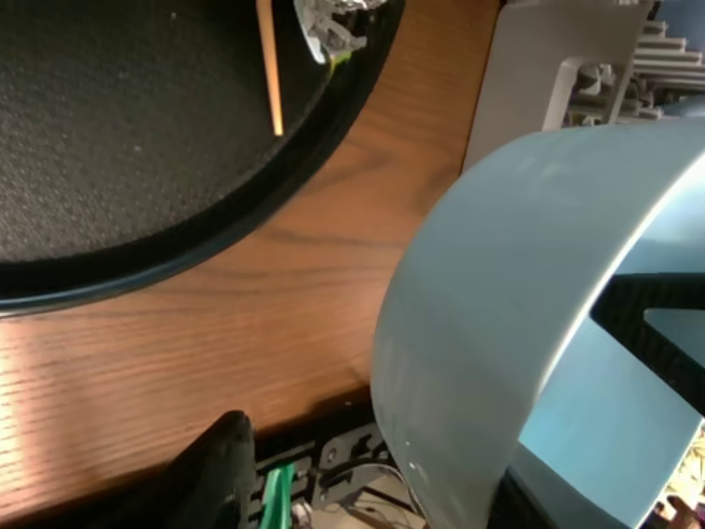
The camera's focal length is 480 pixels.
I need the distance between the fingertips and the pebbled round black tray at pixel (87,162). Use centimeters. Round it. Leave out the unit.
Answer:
17
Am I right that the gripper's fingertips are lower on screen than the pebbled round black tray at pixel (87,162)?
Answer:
yes
